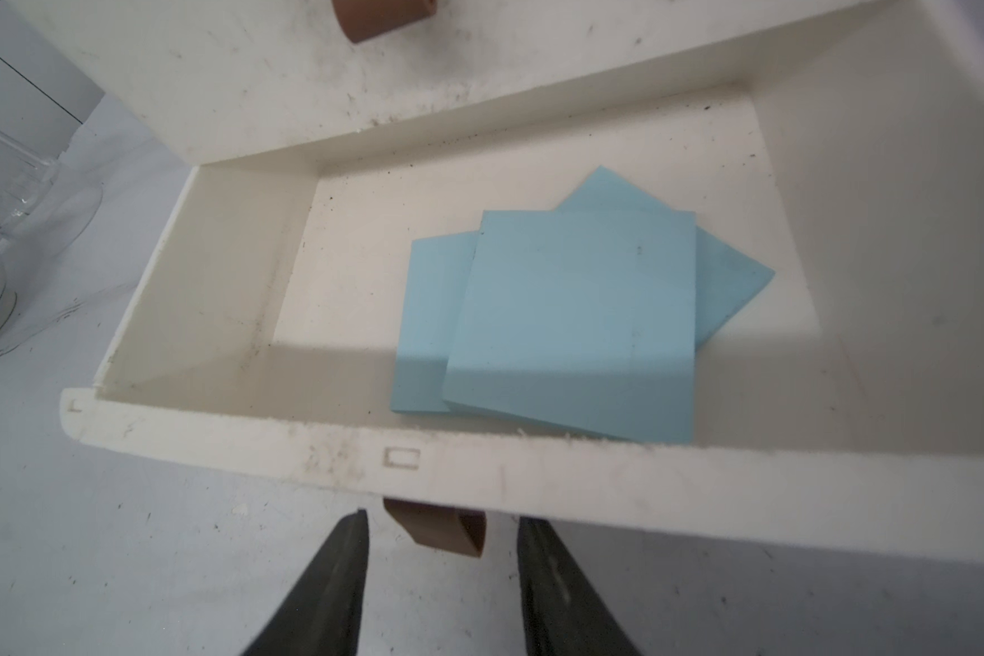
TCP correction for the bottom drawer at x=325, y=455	left: 2.8 centimeters, up: 2.1 centimeters
